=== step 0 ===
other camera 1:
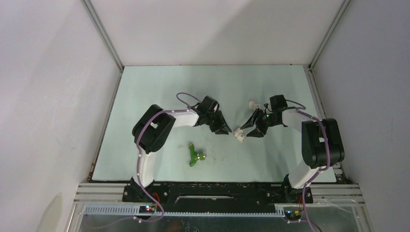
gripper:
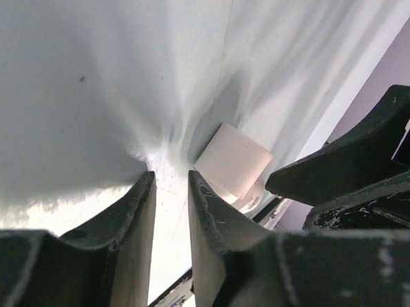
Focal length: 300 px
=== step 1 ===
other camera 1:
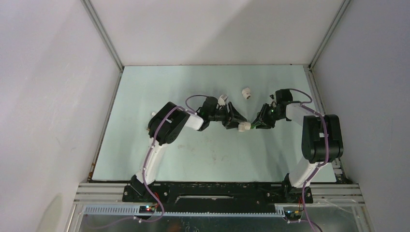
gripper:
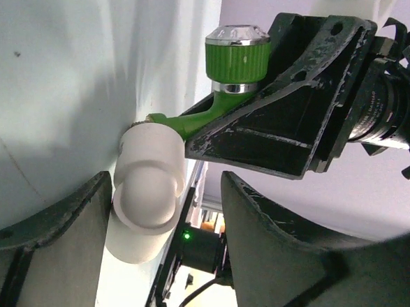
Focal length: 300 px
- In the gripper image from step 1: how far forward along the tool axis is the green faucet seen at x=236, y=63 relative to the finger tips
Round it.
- 6 centimeters along the approach axis.
